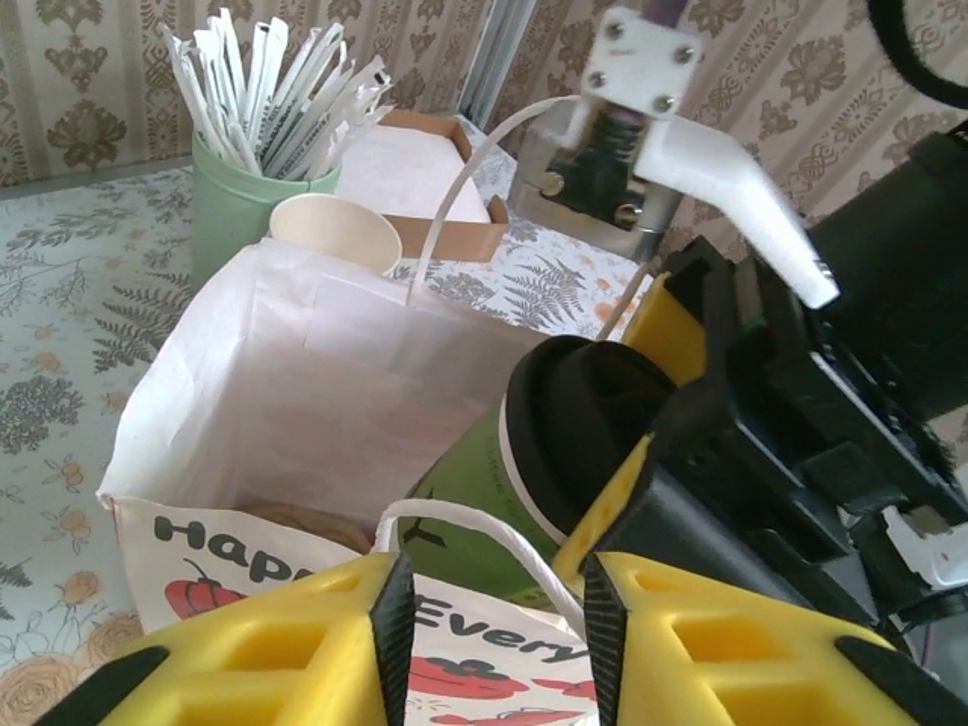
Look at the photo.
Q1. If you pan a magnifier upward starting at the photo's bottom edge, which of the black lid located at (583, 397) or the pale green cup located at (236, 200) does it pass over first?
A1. the black lid

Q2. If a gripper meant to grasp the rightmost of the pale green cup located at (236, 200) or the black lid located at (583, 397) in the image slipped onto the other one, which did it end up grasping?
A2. the pale green cup

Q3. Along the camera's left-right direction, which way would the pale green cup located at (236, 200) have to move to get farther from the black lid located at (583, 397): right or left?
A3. left

